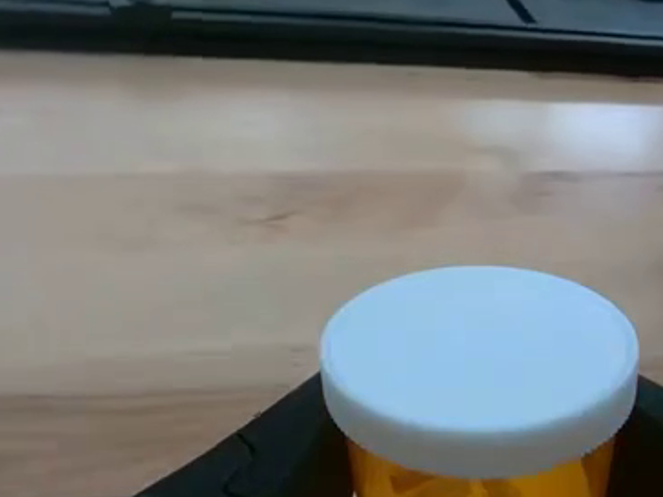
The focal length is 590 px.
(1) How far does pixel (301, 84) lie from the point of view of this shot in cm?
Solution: 29.3
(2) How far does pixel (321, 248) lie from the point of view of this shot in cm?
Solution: 21.1
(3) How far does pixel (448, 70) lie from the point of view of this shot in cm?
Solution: 31.8
